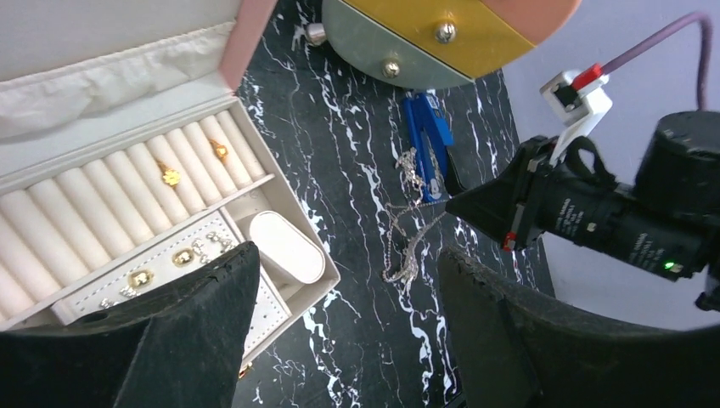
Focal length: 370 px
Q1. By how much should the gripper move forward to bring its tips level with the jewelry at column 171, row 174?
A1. 93 mm

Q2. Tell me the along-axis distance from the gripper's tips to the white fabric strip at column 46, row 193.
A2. 57 mm

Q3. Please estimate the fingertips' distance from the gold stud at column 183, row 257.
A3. 143 mm

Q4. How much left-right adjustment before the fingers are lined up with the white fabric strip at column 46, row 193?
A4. 174 mm to the left

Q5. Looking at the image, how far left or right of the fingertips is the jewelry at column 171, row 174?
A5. 121 mm to the left

